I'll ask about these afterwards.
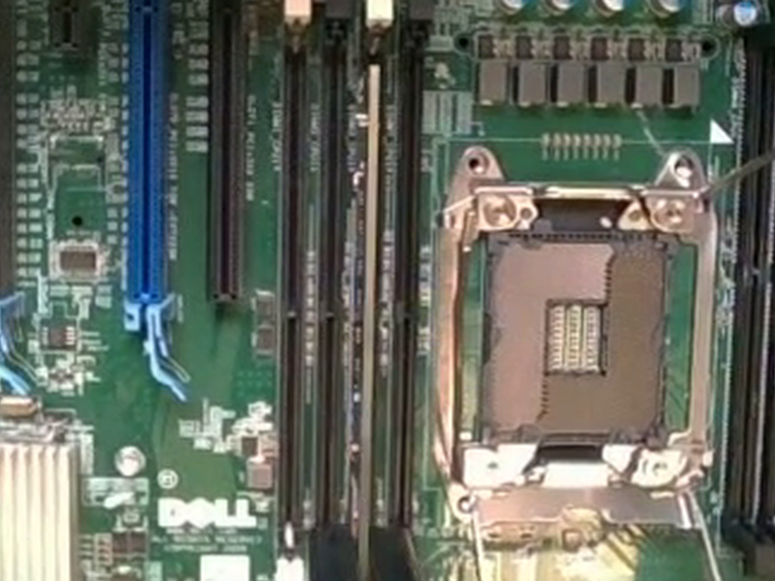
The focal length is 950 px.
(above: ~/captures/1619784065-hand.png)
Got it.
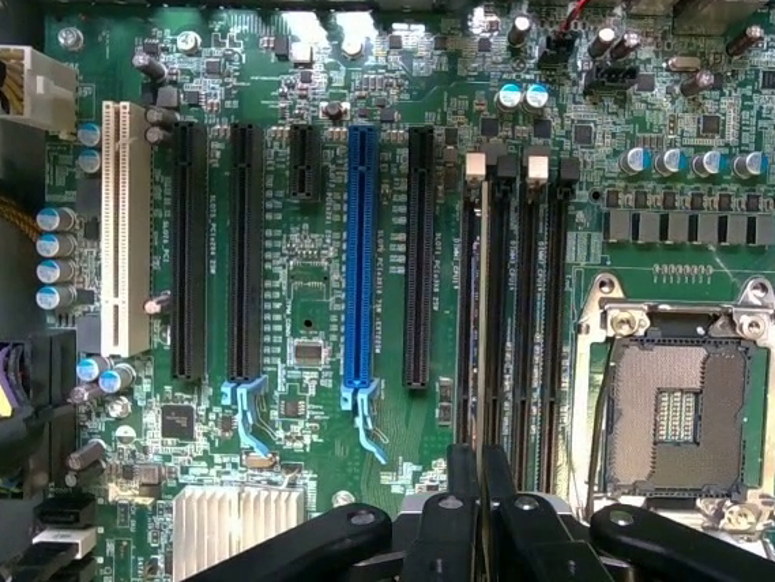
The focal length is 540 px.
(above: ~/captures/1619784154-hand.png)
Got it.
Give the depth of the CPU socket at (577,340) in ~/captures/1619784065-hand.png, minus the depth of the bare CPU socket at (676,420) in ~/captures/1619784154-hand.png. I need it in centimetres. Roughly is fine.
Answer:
6 centimetres
